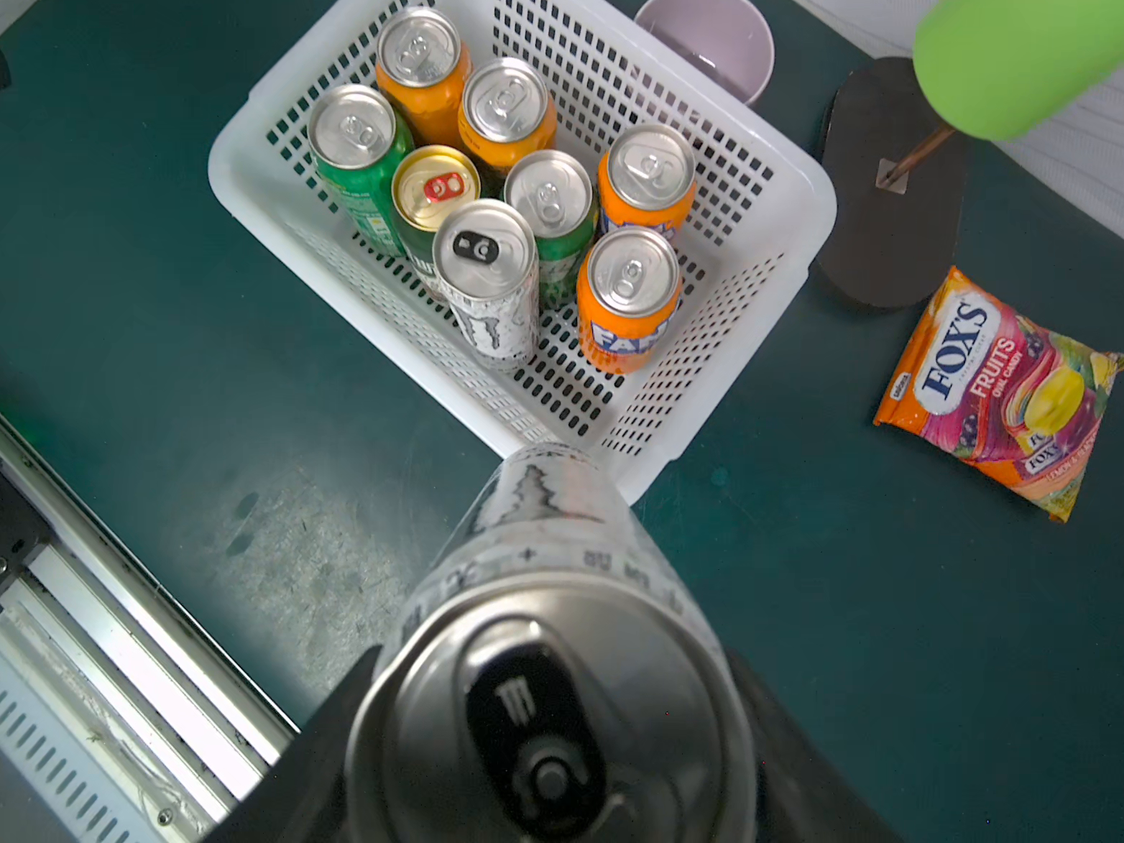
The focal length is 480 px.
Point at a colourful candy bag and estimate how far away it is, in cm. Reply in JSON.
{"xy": [996, 389], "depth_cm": 36.9}
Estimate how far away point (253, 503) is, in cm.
38.9
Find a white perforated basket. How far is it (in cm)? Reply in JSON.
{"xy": [752, 236], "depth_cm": 37.1}
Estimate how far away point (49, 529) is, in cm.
37.9
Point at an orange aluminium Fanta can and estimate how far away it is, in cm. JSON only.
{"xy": [627, 281], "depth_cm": 28.9}
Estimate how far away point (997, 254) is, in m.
0.421
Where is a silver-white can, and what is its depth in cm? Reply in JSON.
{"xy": [484, 239], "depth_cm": 26.1}
